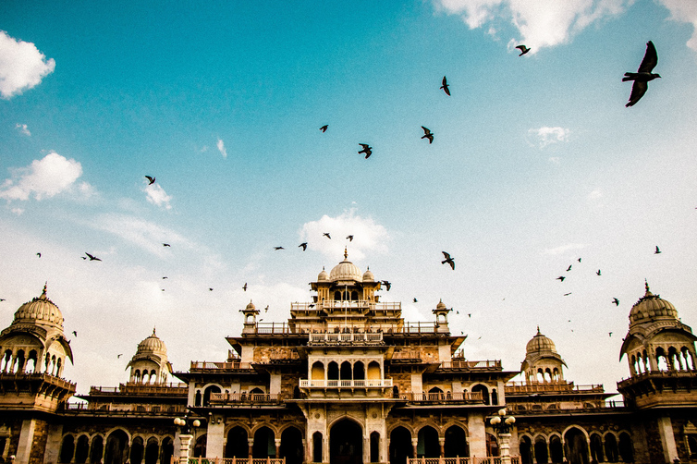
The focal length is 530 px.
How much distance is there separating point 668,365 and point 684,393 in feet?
8.15

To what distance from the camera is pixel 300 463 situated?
41.4 metres

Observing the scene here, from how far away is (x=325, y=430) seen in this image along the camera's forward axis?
123 ft

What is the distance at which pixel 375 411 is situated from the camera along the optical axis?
38.2 m

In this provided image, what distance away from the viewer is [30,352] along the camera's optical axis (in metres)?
44.5

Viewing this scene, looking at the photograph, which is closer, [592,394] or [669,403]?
[669,403]

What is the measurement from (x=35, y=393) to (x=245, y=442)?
17.5 metres

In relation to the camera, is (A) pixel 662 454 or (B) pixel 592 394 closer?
(A) pixel 662 454

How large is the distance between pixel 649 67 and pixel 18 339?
163 feet

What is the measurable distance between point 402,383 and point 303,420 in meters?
8.48

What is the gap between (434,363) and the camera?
137 ft

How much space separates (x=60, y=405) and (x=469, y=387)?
116ft

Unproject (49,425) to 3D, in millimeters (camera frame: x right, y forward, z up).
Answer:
(-25630, 45089, -16618)

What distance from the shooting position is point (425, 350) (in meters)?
45.5

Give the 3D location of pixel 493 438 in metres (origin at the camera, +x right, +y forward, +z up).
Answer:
(12.08, 43.90, -17.26)

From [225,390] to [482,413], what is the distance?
68.7 ft

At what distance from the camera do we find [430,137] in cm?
2369

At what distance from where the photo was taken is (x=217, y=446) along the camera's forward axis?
129 feet

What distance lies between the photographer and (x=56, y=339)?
152ft

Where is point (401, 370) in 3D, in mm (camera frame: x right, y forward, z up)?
(4317, 42683, -11231)
